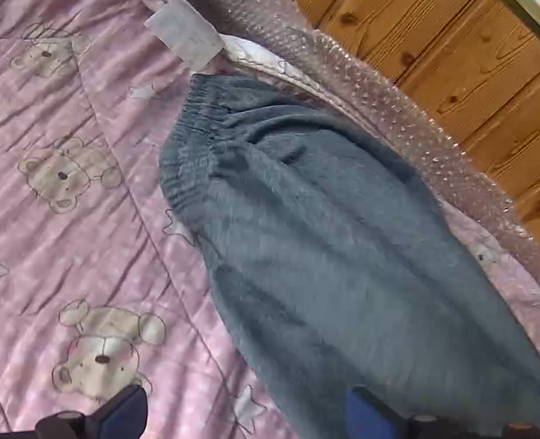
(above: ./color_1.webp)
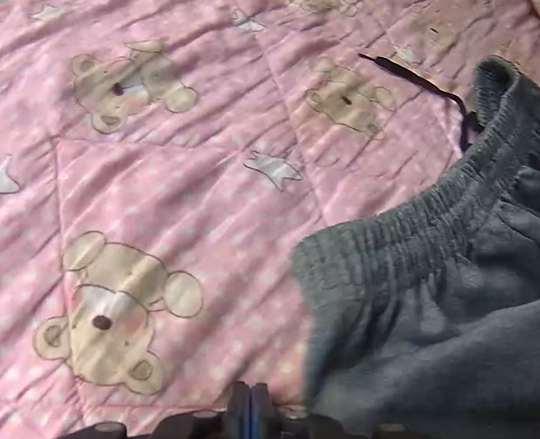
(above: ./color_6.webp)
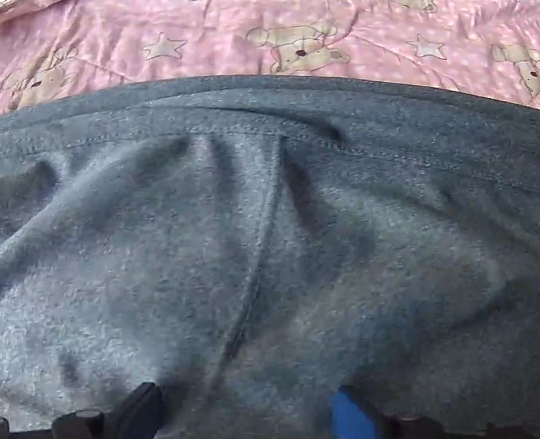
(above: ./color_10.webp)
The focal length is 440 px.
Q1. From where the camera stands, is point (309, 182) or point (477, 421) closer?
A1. point (477, 421)

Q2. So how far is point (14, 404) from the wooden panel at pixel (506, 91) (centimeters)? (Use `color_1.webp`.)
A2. 48.4 cm

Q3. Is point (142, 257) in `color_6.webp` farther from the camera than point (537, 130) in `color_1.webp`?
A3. no

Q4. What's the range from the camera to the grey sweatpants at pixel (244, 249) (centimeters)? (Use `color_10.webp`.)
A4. 17.4 cm

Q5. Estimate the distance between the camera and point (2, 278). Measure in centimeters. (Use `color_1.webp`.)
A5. 18.5 cm

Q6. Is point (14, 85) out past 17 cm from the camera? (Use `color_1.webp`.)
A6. yes

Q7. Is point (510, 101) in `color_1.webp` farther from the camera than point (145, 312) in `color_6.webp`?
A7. yes

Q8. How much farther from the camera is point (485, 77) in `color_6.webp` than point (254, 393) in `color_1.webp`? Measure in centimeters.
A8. 9.9 cm

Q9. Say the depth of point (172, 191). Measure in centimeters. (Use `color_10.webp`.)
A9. 18.9 cm

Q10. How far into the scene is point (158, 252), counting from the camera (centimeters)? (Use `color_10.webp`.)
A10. 17.3 cm

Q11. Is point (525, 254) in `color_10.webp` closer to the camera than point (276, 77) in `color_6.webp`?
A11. yes

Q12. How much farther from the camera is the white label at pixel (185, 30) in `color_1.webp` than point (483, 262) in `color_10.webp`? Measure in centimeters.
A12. 16.9 cm

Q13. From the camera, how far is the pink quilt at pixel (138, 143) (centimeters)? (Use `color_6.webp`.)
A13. 19.5 cm

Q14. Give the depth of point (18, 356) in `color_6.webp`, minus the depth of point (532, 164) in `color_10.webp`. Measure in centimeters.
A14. -6.6 cm

